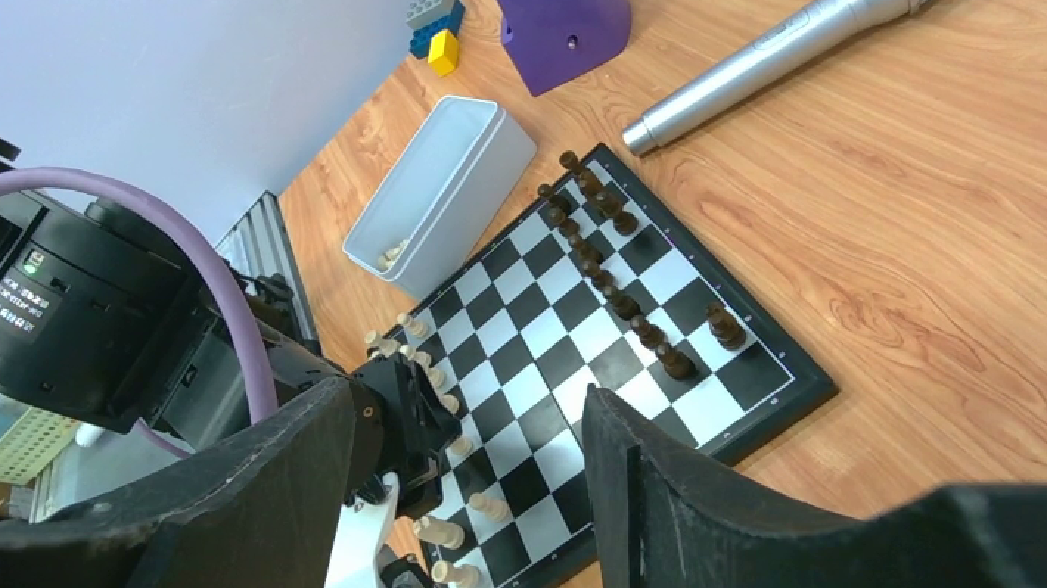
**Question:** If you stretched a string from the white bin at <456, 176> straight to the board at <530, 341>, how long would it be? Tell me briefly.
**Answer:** roughly 17.2 cm

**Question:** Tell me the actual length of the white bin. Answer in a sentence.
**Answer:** It measures roughly 18.3 cm.

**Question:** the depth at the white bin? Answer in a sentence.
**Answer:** It's about 55.5 cm away.

